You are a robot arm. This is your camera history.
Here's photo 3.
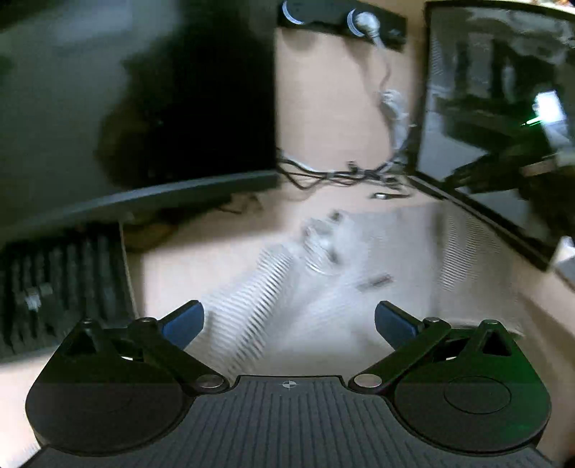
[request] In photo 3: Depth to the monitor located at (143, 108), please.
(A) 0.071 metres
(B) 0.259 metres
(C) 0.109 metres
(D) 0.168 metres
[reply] D
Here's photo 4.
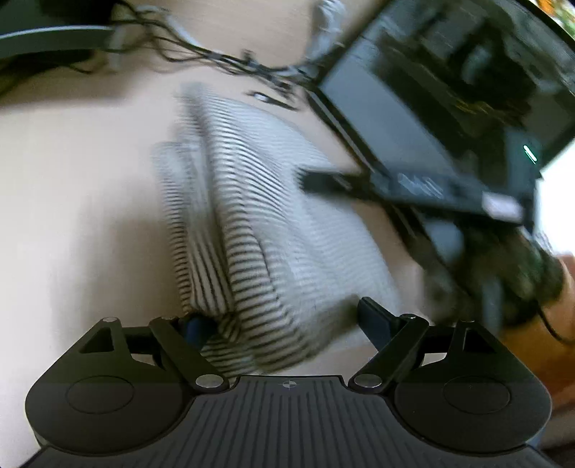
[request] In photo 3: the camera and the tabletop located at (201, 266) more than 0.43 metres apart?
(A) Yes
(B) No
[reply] B
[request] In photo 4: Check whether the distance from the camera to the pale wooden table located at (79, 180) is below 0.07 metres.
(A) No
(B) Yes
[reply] A
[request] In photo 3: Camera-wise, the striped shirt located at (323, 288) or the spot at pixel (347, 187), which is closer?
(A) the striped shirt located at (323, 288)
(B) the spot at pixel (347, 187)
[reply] A
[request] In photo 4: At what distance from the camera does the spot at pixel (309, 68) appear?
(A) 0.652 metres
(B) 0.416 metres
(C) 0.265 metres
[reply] B
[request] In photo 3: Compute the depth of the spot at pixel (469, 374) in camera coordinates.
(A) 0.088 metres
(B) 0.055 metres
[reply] B
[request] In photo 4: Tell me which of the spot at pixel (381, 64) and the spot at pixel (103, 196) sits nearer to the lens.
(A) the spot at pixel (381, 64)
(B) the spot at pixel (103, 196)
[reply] B
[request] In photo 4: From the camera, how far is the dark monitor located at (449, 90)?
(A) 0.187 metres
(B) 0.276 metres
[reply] B
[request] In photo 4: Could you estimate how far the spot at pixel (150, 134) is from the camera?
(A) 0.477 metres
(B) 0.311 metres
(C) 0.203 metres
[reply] C
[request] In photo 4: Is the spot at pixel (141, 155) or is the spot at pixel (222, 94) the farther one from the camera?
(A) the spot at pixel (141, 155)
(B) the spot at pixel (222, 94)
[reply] B
